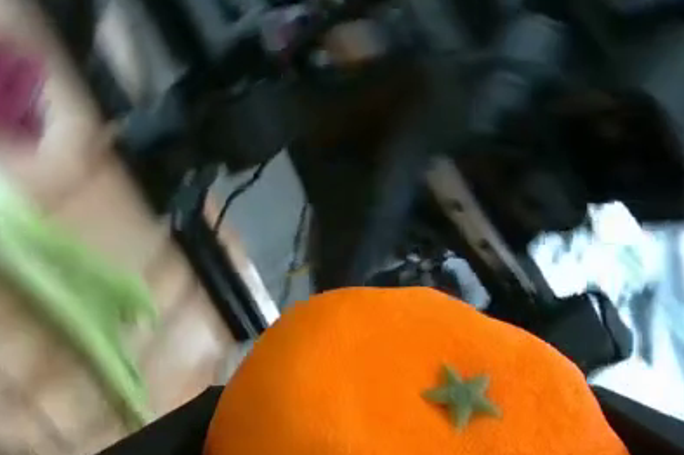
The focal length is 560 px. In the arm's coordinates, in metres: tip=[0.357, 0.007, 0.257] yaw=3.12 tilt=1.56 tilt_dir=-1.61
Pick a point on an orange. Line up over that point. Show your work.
Orange: at (417, 450)
Going straight down, the gripper lands: left of the picture
Gap right in the picture ≈ -0.013 m, after correcting for the viewing angle (in raw pixels, the point is right of the landing spot)
Gap up in the picture ≈ -0.033 m
Picture right, in the arm's axes = (cos(yaw), sin(yaw)) = (cos(3.12), sin(3.12)) = (-1.000, 0.022)
Picture up, in the arm's axes = (-sin(yaw), cos(yaw)) = (-0.022, -1.000)
Move = gap right × picture right + gap up × picture up = -0.013 × (-1.000, 0.022) + (-0.033) × (-0.022, -1.000) = (0.014, 0.033) m
New position = tip + move = (0.357, 0.007) + (0.014, 0.033) = (0.371, 0.040) m
Length of the move = √(0.014² + 0.033²) = 0.036 m
Already lined up (within 0.02 m)? 0.036 ≥ 0.02, so no
